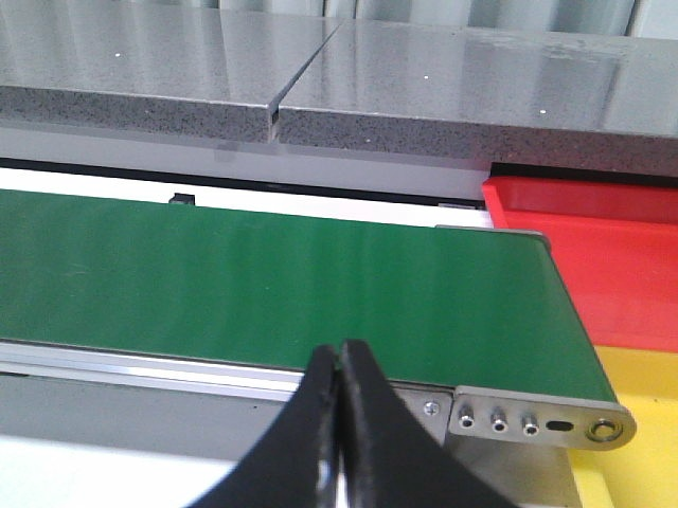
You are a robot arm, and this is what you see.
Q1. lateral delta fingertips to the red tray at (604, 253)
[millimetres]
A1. 239 mm to the right.

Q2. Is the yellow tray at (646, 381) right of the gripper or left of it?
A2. Right.

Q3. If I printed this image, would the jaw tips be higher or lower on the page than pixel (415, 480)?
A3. Higher.

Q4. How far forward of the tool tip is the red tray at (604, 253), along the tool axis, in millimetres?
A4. 349 mm.

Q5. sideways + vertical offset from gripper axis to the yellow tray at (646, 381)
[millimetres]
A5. 189 mm to the right, then 125 mm down.

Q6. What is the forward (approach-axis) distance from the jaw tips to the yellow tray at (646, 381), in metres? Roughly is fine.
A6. 0.18 m.

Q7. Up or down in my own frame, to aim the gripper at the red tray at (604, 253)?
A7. Down.

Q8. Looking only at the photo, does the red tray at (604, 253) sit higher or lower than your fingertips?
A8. Higher.

